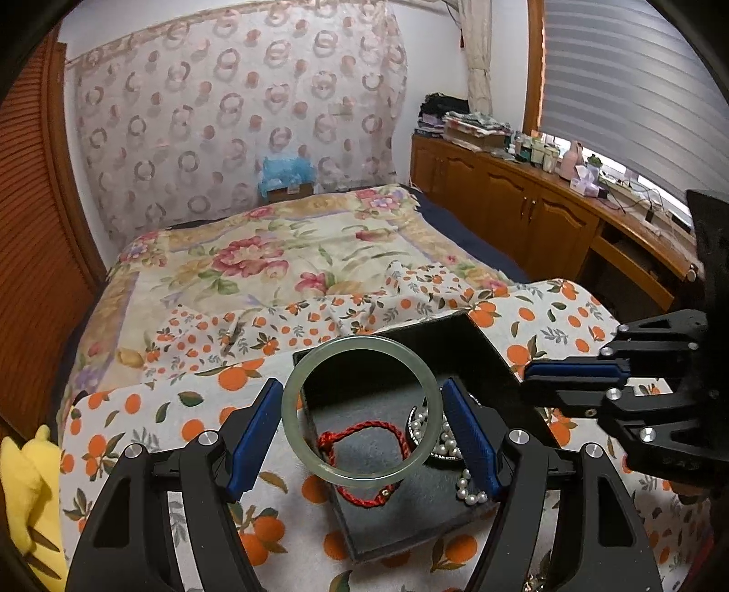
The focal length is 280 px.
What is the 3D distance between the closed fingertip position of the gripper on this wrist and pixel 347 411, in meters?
0.08

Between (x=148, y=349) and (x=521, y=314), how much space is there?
76.5 cm

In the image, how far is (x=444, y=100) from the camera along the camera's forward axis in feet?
4.96

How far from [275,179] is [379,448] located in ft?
6.06

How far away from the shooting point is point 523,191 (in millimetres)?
1181

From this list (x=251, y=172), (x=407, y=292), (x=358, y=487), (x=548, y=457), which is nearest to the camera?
(x=548, y=457)

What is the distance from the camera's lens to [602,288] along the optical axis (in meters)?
1.15

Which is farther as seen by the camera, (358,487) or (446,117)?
(446,117)

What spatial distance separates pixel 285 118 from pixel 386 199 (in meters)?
0.98

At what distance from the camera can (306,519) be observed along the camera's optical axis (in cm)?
14.0

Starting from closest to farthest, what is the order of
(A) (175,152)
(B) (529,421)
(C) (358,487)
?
1. (C) (358,487)
2. (B) (529,421)
3. (A) (175,152)

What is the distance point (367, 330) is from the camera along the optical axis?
23.80 inches

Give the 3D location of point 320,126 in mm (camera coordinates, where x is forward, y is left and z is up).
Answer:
(1584, 297, 1239)

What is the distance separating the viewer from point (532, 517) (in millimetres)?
42

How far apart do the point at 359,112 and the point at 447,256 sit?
54.99 inches

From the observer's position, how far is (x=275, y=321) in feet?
2.03

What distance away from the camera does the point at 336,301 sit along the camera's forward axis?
2.259 ft

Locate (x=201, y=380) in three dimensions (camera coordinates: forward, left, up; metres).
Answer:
(0.208, 0.140, -0.061)

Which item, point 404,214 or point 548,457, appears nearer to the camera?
point 548,457

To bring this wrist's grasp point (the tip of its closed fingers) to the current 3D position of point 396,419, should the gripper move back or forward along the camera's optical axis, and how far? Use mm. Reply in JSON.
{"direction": "forward", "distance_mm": 64}

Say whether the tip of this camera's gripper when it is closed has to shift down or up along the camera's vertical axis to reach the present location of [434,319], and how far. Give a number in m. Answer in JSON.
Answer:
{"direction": "up", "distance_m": 0.028}

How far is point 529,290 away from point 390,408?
0.787ft

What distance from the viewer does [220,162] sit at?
4.805 feet

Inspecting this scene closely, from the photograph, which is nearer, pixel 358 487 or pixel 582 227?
pixel 358 487

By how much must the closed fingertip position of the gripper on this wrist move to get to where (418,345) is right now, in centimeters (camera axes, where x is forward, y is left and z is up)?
(6.7, -3.9, 0.9)

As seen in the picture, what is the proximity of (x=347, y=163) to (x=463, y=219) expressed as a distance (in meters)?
0.89

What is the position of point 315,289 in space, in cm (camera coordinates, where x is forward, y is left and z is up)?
(75.0, 13.0, 5.6)
